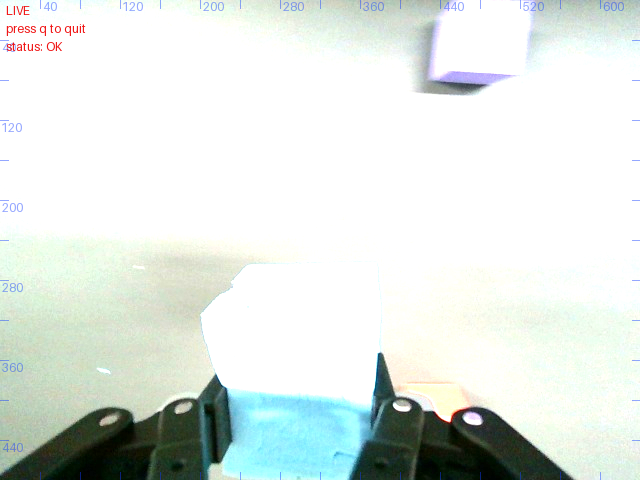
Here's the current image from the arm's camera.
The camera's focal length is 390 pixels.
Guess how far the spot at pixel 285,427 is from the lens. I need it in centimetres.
13.1
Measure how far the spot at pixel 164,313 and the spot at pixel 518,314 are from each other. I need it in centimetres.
42.4
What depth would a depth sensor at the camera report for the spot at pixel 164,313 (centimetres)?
46.5
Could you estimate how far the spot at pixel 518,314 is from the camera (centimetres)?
45.9
